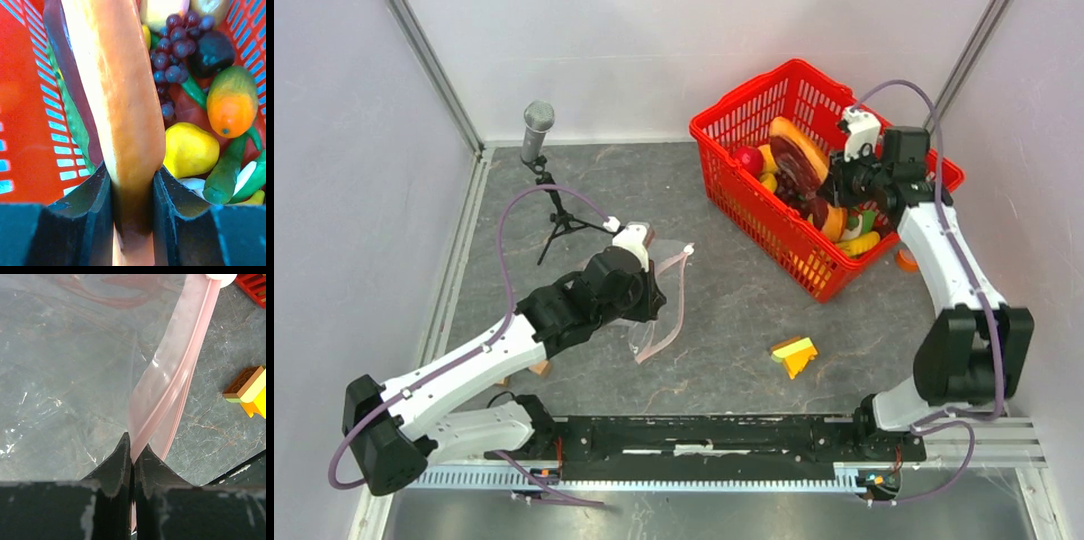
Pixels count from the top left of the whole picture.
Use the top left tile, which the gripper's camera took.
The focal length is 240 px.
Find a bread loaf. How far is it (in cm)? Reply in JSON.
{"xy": [118, 83], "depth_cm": 9.1}
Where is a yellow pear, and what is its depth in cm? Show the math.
Position in the image: (191, 150)
Opposite edges: (189, 176), (194, 124)
Size in pixels = sqrt((194 - 189)^2 + (176 - 124)^2) = 52 px
Physical size ≈ 6.5 cm
Depth = focal length * physical size / size in pixels = 240 * 6.5 / 52 = 30.0 cm
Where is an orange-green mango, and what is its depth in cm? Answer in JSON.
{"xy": [232, 102], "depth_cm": 26.9}
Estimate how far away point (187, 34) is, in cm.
31.0
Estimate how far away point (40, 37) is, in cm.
30.5
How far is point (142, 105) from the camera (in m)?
0.10
